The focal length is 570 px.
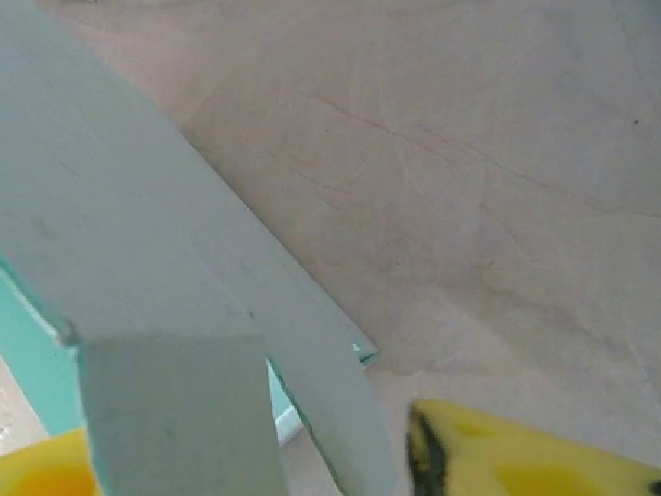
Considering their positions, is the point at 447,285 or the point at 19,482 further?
the point at 447,285

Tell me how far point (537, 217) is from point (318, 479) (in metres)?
0.123

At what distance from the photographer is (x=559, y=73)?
20.8cm

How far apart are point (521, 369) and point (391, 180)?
8.2 centimetres

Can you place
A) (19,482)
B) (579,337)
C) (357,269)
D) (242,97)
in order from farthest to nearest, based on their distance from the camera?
(242,97) > (357,269) > (579,337) > (19,482)

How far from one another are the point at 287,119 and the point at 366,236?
64 mm

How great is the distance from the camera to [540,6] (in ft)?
0.700

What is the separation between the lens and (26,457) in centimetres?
7.1

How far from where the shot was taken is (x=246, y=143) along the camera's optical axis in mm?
247

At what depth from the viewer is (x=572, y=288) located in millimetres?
196

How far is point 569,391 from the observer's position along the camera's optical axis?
0.629 ft

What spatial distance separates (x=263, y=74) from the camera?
0.819 feet

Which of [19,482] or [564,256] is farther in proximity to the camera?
[564,256]

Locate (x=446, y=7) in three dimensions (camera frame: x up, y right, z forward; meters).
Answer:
(0.096, 0.046, 0.226)

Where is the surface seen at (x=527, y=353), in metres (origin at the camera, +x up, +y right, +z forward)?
(-0.035, 0.066, 0.198)

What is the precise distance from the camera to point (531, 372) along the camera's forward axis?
196mm

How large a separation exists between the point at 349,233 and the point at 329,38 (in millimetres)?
87

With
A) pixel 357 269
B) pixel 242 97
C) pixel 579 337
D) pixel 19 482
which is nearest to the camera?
pixel 19 482

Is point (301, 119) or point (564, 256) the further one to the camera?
point (301, 119)

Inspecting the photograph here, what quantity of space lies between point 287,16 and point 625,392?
197mm

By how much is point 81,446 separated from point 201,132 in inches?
7.88

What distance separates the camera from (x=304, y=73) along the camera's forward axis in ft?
0.796

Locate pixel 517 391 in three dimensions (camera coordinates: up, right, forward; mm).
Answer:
(-48, 62, 197)
